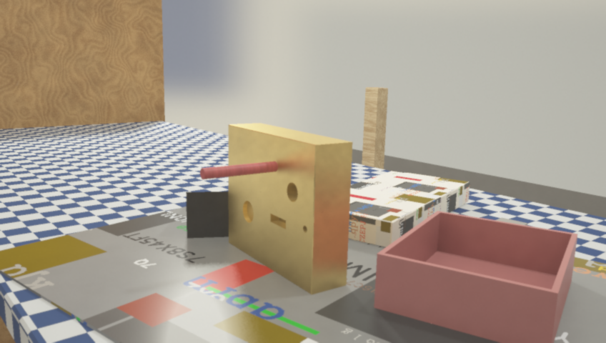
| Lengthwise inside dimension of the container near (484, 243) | 5 in |
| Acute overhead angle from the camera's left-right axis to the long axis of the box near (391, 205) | 55° |
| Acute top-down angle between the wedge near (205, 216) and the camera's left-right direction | 79° |
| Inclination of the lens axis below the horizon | 11° |
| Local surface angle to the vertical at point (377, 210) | 90° |
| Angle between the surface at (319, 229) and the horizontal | 90° |
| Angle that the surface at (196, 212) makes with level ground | 90° |
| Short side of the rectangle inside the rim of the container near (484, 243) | 4 in |
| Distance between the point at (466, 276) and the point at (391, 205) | 8 in |
